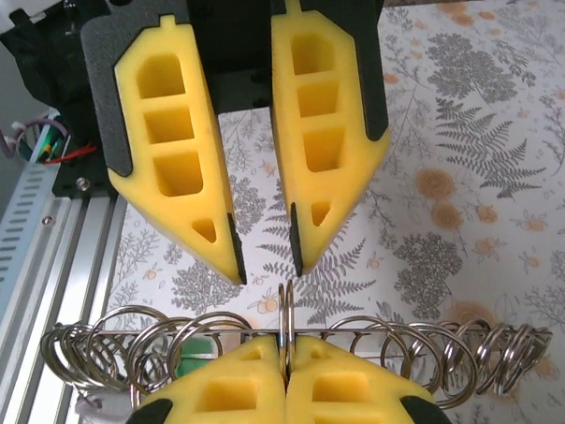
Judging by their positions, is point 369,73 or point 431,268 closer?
point 369,73

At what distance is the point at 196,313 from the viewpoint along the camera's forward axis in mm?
311

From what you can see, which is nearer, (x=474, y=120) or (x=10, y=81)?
(x=474, y=120)

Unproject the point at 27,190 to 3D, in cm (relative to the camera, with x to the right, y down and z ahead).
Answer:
(-28.1, -2.4, 39.7)

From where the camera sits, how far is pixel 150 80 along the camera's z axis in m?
0.092

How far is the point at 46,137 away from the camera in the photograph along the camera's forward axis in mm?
447

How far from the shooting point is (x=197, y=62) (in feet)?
0.295

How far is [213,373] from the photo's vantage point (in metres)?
0.071

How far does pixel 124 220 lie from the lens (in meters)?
0.370

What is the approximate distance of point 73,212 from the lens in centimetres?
37.8

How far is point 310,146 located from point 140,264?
291 mm

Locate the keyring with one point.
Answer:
[437,353]

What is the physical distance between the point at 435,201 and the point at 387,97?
6.37 inches

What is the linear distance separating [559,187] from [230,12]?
397mm

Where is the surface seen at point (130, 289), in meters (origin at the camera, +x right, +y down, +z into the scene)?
(-0.137, 0.070, 0.327)

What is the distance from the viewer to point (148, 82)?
9.2 cm

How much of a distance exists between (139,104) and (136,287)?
0.902 ft

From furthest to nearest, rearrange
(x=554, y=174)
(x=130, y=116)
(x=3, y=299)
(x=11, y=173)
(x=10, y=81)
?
(x=10, y=81) > (x=11, y=173) > (x=554, y=174) > (x=3, y=299) > (x=130, y=116)
